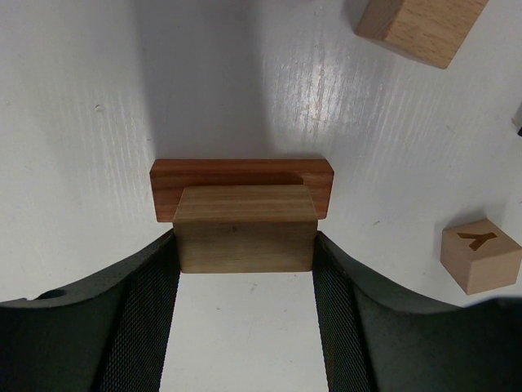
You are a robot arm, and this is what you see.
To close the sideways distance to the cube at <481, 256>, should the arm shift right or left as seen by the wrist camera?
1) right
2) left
1
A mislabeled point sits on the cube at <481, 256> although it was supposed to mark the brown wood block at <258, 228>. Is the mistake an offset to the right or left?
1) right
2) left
1
